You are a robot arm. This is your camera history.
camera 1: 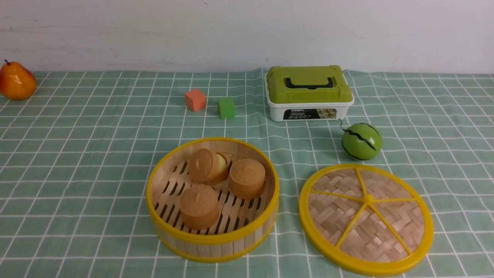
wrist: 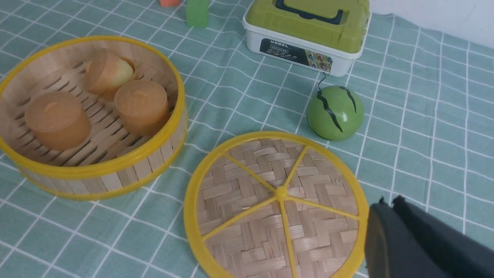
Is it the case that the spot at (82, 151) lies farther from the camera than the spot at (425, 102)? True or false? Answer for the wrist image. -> false
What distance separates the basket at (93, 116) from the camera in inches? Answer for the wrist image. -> around 17.8 inches
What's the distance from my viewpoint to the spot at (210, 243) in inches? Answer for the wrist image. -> around 14.4 inches
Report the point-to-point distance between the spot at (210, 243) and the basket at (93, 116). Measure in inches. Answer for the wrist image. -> around 9.0 inches
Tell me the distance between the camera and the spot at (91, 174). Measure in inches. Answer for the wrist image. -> around 14.5 inches
